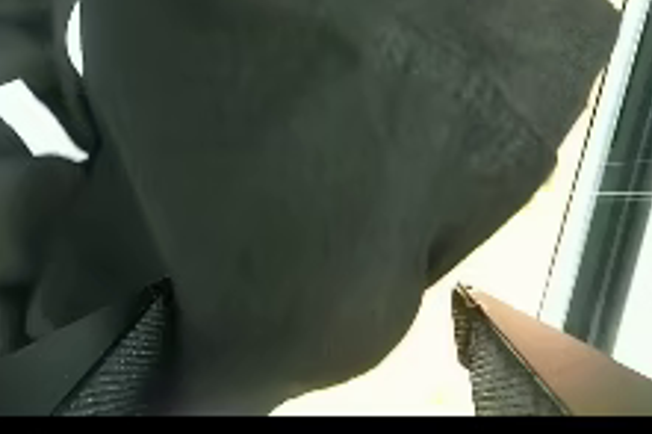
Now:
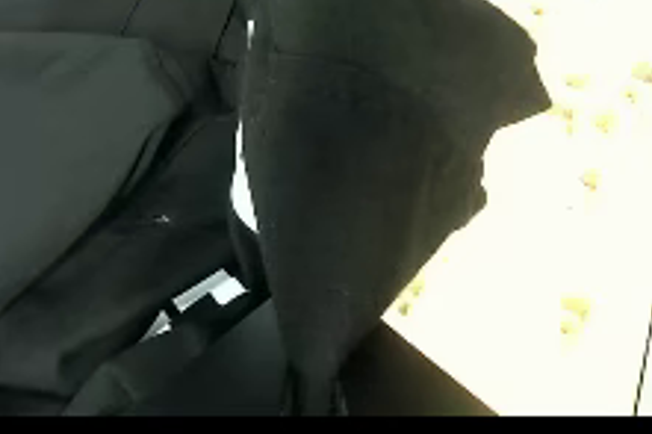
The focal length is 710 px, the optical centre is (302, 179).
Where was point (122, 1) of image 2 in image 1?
out of view
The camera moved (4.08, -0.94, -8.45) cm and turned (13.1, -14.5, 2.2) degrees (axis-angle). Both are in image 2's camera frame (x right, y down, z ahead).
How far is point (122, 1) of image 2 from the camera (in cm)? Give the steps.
Match in image 1: out of view, so can't triangulate
Depth by eye: about 46.5 cm
